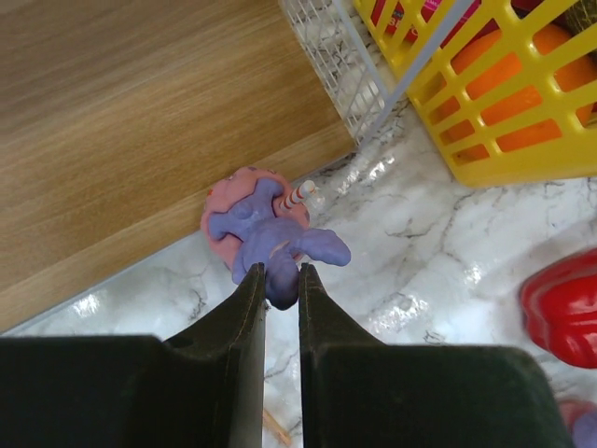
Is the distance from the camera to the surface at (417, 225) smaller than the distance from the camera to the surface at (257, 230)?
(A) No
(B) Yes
(A)
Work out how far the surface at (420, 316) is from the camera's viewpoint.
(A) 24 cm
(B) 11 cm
(A)
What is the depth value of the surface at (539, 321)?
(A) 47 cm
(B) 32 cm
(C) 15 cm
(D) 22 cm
(D)
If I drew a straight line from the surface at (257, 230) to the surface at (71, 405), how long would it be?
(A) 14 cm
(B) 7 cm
(A)
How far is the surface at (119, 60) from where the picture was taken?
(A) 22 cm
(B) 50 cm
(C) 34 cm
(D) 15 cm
(A)
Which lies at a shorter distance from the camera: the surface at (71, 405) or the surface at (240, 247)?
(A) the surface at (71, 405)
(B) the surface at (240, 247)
(A)
